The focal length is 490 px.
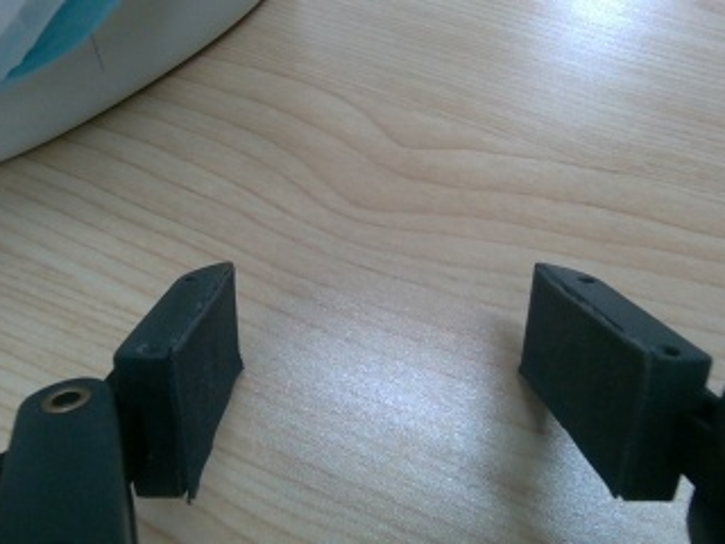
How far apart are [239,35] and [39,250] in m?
0.10

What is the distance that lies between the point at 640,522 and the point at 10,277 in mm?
148

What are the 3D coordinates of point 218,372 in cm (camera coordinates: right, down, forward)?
(-2.4, 1.7, 8.0)

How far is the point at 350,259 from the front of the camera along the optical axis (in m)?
0.12

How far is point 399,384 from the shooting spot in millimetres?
108

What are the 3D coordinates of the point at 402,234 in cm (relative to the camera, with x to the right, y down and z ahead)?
(1.0, -1.0, 12.6)

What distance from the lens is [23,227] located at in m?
0.12

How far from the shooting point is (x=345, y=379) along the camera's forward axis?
10.7 centimetres

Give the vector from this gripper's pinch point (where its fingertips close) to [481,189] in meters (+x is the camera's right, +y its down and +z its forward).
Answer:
(0.029, -0.029, 0.022)

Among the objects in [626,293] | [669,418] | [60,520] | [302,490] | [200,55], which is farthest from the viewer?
[200,55]

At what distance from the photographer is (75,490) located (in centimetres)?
4.8

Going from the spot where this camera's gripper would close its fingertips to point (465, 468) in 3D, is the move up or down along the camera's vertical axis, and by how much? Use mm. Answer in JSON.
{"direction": "down", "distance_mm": 33}

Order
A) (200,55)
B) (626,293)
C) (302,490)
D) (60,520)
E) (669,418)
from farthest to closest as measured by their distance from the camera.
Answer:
(200,55) > (626,293) > (302,490) > (669,418) > (60,520)

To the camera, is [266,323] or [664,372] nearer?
[664,372]

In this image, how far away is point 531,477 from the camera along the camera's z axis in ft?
0.33

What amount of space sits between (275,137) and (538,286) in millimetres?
87

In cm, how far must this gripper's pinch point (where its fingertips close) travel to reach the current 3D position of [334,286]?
1.2

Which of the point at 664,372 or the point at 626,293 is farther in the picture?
the point at 626,293

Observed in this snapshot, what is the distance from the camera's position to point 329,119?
145 mm

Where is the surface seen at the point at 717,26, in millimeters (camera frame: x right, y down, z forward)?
(120, -84, 172)

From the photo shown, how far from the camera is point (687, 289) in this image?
4.81 inches

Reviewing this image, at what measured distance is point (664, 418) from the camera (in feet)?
0.22

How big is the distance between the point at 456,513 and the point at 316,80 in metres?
0.12

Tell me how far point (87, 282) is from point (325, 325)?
5.9 centimetres

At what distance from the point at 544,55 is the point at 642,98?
0.107ft

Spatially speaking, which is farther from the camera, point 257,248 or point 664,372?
point 257,248

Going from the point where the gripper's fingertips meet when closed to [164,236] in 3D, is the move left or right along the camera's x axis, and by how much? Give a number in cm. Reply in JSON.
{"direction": "left", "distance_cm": 5.4}
